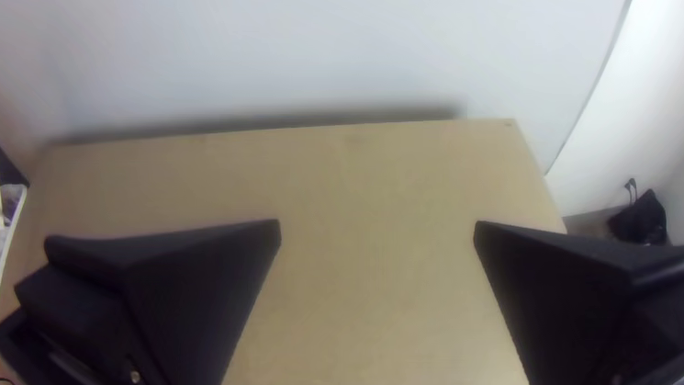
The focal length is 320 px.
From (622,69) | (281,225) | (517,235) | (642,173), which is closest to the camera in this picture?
(517,235)

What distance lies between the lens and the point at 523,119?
0.697 metres

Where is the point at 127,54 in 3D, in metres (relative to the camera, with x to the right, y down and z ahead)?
(-0.491, -0.277, 0.531)

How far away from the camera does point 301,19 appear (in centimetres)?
50.0

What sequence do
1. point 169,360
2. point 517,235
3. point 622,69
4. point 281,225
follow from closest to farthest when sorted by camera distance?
point 169,360
point 517,235
point 281,225
point 622,69

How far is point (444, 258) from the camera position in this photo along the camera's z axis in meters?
0.401

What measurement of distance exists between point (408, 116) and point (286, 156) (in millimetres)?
317

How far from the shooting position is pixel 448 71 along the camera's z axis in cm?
58.8

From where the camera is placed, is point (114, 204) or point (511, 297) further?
point (114, 204)

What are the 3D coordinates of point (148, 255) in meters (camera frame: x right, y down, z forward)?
(-0.038, 0.014, 0.053)

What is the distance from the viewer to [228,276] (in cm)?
8.1

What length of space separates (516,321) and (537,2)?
0.624m

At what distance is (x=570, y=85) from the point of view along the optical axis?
0.594 metres

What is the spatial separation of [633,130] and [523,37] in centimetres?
65.4

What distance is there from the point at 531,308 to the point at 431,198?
39.7 cm

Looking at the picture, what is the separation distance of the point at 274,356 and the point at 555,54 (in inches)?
30.20

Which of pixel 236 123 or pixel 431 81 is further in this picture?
pixel 236 123

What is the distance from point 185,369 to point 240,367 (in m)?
0.345

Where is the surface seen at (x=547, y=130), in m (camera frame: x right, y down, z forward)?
(0.566, -0.156, 0.727)

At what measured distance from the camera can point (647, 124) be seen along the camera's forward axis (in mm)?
678

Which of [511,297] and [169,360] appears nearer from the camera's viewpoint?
[169,360]

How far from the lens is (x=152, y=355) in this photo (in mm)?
50

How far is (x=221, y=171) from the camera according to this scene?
519 mm
